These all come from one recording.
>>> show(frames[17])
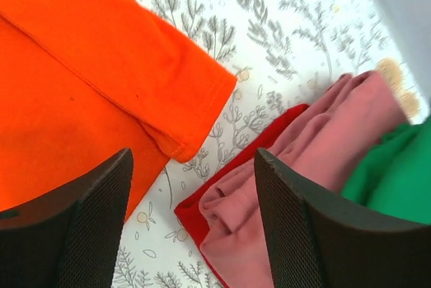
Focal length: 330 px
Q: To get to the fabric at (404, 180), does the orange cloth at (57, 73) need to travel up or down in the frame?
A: down
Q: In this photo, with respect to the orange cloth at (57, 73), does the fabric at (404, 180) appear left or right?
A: right
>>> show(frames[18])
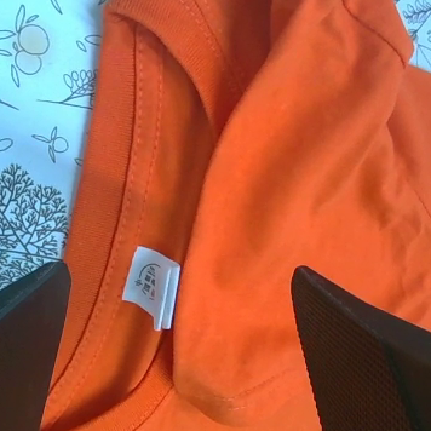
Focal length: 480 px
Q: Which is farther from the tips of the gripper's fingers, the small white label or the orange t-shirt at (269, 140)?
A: the orange t-shirt
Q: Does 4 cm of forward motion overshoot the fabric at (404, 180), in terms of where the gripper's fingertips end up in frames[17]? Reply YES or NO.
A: YES
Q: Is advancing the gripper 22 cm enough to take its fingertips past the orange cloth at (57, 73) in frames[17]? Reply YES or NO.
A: YES
